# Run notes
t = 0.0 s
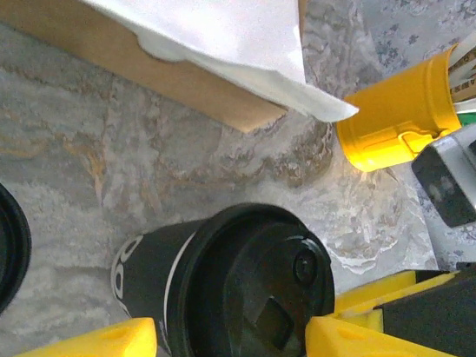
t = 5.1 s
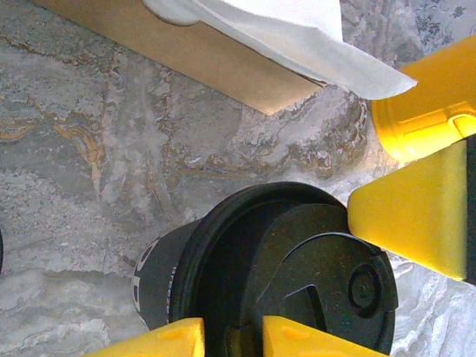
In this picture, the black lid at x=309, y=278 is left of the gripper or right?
Right.
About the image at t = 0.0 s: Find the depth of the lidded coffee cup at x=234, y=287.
Maybe 12.7 cm.
